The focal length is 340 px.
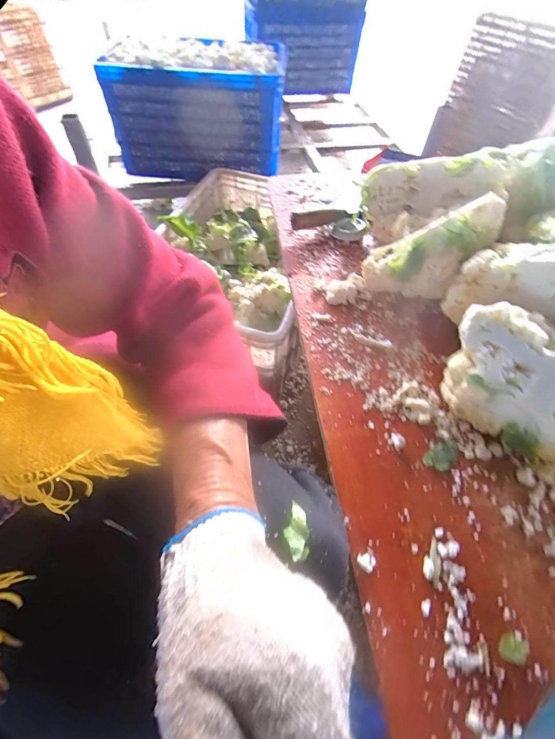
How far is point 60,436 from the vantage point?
148 millimetres

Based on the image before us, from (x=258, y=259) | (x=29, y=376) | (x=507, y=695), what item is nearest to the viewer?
(x=29, y=376)

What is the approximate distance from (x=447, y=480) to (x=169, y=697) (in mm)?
292

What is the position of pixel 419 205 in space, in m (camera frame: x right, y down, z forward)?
(0.213, -0.246, 0.503)

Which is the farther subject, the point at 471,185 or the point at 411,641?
the point at 471,185

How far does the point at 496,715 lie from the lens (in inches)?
9.35

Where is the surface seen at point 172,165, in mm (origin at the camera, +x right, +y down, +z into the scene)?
(-329, -639, 1048)

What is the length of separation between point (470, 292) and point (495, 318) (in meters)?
0.075

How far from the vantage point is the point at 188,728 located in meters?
0.113

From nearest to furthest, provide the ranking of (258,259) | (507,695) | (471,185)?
(507,695), (471,185), (258,259)

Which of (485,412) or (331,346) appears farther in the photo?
(331,346)

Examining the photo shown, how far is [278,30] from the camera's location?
4.647 ft

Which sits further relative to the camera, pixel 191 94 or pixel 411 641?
pixel 191 94

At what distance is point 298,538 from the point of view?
216mm

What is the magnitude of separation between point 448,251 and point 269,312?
38.2 centimetres

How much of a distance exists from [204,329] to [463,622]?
315 millimetres

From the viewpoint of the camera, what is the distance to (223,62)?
3.055 ft

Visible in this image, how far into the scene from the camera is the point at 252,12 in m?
1.395

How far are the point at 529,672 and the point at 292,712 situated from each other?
0.846 feet

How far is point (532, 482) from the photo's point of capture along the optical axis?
1.071 feet

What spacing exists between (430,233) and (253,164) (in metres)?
0.858

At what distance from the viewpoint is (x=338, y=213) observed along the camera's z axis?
559 mm

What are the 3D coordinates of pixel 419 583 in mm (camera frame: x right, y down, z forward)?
(117, 178, 278)
